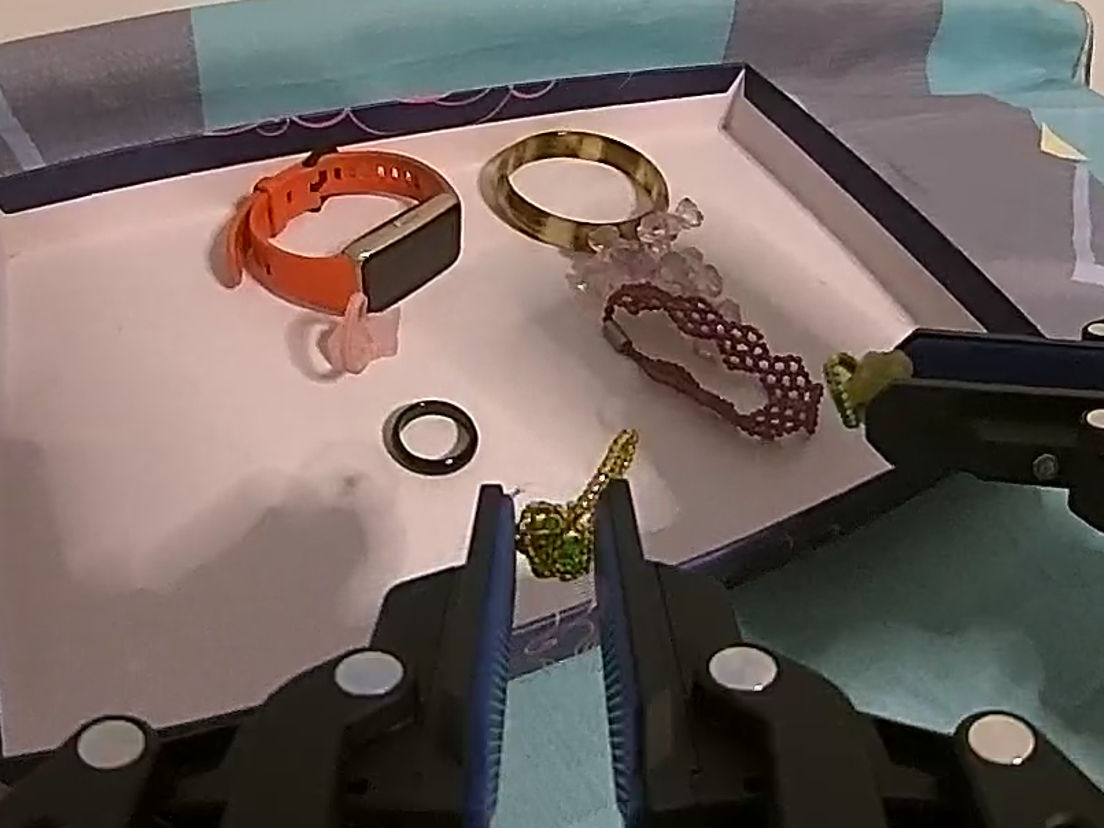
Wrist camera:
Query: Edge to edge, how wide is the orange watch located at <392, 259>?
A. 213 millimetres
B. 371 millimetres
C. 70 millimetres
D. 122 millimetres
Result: C.
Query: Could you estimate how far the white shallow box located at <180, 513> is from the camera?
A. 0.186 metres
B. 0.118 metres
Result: A.
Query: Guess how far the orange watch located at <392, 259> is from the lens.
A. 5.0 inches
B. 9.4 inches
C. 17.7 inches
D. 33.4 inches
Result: B.
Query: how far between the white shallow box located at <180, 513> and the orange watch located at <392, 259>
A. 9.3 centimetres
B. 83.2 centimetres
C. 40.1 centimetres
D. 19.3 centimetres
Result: A.
